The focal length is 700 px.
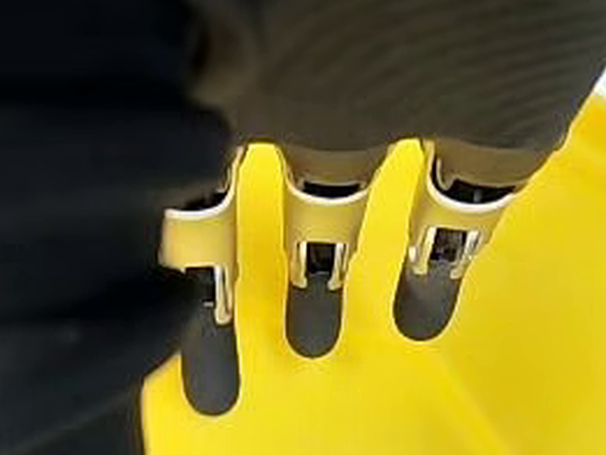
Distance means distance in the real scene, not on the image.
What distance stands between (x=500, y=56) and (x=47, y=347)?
5.2cm

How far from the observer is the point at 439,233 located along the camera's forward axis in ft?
0.471

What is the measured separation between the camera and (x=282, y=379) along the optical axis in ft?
0.665

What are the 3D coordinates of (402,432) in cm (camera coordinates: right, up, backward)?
(3.2, -6.5, -21.7)

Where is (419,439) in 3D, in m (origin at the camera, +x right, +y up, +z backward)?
(0.038, -0.068, -0.219)

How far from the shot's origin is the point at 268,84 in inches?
2.85

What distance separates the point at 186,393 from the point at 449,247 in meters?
0.080

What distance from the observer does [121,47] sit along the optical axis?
0.053m

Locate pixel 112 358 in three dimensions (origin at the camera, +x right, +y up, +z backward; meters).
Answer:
(-0.016, -0.011, -0.057)

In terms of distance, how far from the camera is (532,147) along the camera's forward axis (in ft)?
0.310

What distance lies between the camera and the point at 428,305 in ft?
0.550

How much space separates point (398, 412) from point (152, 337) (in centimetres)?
17.1

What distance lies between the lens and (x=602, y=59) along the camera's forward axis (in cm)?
8.4

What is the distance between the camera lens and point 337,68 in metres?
0.072

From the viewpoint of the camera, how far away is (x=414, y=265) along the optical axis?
0.157 meters
